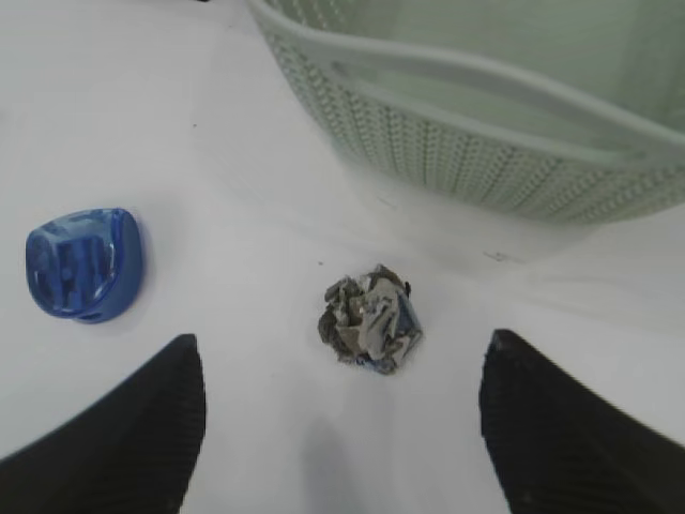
(1) Could you estimate how far the blue sharpener at (84, 256) is from the fingertips of the gripper?
Solution: roughly 4.5 in
